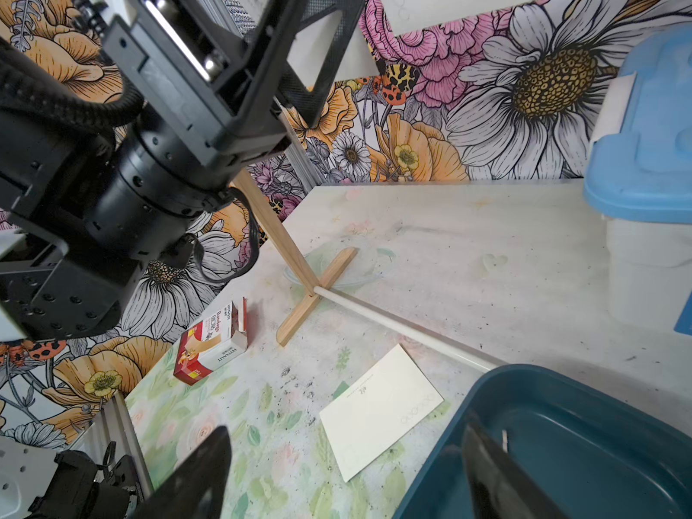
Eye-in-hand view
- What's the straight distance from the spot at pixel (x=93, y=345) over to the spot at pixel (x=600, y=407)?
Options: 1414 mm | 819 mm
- 819 mm
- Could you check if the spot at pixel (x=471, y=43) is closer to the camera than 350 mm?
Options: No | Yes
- No
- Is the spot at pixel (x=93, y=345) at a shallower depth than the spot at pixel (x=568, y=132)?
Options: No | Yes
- No
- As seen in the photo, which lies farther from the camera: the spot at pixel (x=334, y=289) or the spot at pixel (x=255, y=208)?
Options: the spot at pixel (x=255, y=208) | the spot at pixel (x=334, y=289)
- the spot at pixel (x=334, y=289)
